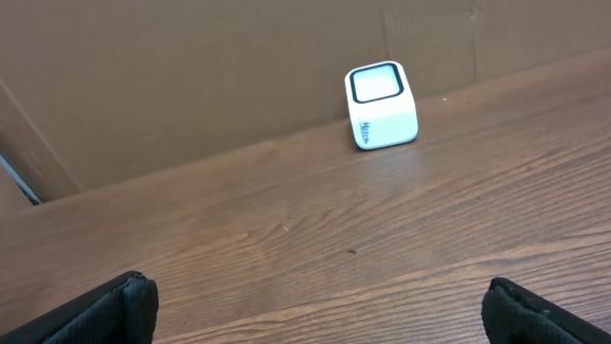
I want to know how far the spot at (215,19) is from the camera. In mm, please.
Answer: That's 529 mm.
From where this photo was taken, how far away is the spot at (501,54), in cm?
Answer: It's 57.3 cm away.
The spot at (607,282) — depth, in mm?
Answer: Estimated at 241 mm.
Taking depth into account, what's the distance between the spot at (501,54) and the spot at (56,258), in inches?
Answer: Roughly 29.7 in.
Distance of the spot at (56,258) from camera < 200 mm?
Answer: no
